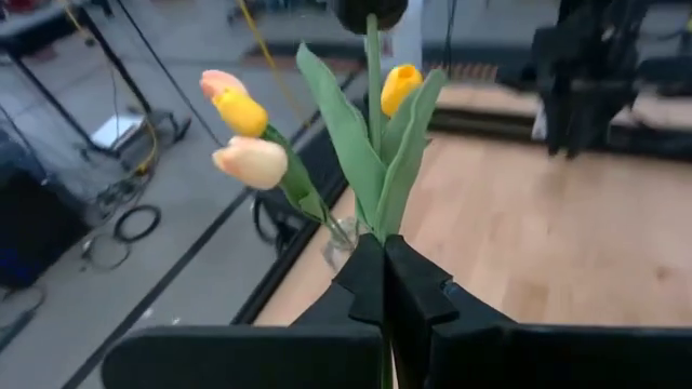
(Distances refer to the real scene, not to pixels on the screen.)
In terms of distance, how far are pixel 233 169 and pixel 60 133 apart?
3.435 metres

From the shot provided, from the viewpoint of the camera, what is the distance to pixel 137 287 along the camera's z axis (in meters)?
1.724

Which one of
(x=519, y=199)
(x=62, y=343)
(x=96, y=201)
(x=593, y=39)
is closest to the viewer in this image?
(x=593, y=39)

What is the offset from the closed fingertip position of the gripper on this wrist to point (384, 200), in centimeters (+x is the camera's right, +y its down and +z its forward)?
(0.1, -1.8, 0.3)

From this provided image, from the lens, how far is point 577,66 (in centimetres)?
35.4

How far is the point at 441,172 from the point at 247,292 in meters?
1.221

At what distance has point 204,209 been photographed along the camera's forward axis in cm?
204.2

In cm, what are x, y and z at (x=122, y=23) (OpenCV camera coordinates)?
(-226.4, -175.2, 347.1)

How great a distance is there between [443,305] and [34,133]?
11.852 ft

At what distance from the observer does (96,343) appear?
1.550 m

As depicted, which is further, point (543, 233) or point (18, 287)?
point (18, 287)

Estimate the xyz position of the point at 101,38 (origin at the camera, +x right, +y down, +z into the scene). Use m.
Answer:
(-1.587, -1.023, 2.219)

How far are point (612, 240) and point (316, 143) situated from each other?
94.7 centimetres

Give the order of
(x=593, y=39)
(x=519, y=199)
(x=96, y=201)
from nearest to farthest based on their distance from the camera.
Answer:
(x=593, y=39)
(x=519, y=199)
(x=96, y=201)

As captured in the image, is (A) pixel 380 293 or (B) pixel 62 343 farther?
(B) pixel 62 343

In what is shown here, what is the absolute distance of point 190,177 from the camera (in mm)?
2288

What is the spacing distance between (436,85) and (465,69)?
2.545 meters

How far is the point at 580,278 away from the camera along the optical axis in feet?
1.448

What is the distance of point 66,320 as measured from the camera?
66.09 inches

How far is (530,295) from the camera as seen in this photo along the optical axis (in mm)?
439

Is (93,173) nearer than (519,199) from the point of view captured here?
No

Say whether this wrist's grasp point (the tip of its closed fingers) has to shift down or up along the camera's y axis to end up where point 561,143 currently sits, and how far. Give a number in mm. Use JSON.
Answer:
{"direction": "up", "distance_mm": 81}

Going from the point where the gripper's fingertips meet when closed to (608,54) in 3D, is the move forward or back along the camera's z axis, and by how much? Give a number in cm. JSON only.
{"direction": "forward", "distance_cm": 23.1}

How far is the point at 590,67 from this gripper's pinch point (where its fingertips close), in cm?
36.8

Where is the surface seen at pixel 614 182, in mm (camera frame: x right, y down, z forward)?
(408, -24, 532)

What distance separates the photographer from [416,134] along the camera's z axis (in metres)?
0.123

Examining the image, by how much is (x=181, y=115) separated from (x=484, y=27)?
2547 mm
